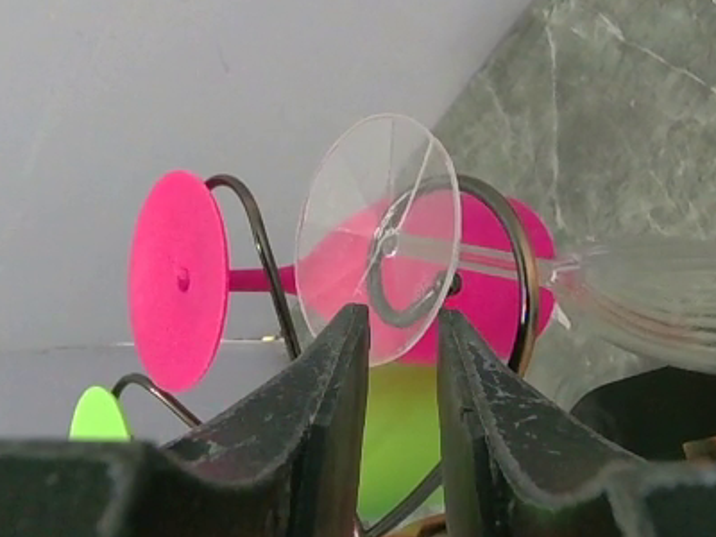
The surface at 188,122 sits 516 mm from the camera.
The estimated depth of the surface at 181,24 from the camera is 450 mm.
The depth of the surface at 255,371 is 758 mm.
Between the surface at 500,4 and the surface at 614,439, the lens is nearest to the surface at 614,439.
